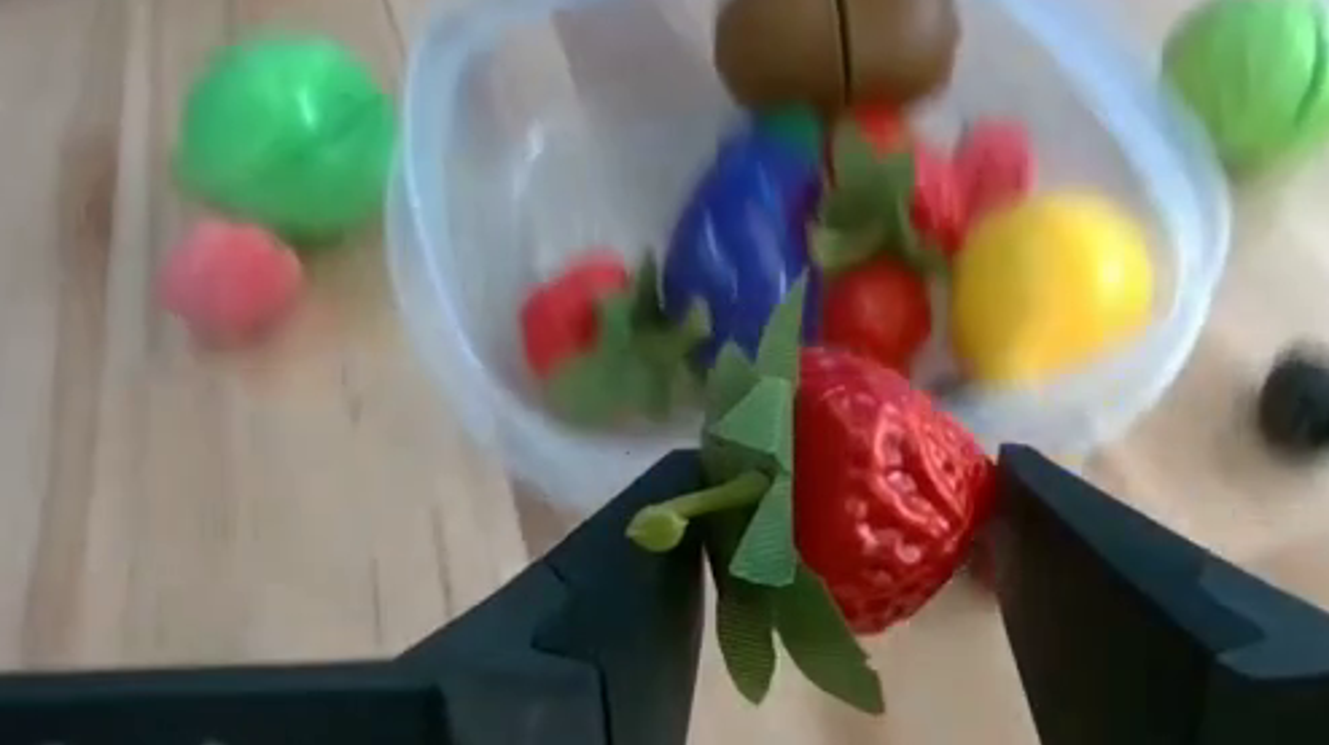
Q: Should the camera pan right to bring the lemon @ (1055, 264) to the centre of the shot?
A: yes
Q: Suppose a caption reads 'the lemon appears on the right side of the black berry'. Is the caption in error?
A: yes
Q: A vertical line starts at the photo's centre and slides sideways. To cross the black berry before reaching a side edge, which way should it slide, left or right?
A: right
